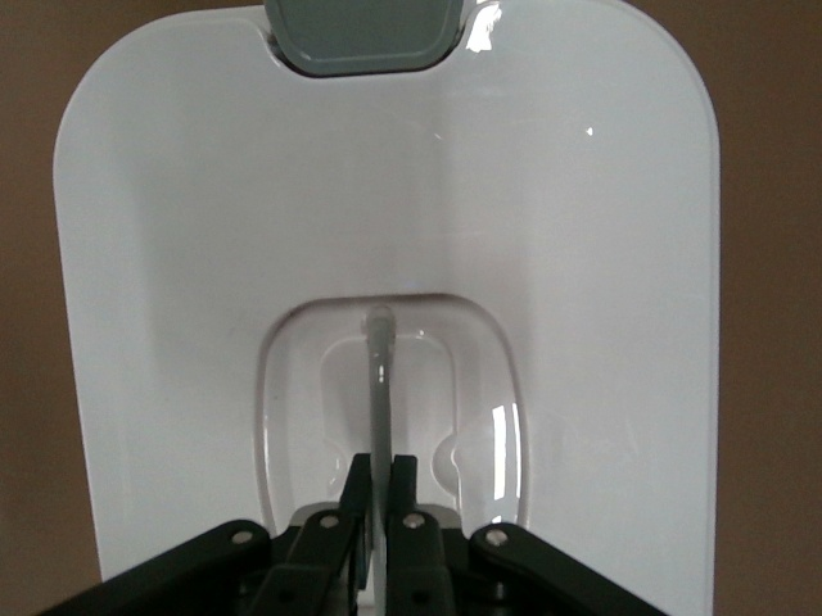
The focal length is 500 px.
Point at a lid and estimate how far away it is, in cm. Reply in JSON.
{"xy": [578, 257], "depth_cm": 16.2}
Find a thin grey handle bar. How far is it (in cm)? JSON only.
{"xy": [378, 372], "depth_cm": 16.9}
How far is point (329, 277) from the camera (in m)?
0.168
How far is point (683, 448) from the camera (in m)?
0.174
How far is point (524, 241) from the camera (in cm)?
16.2
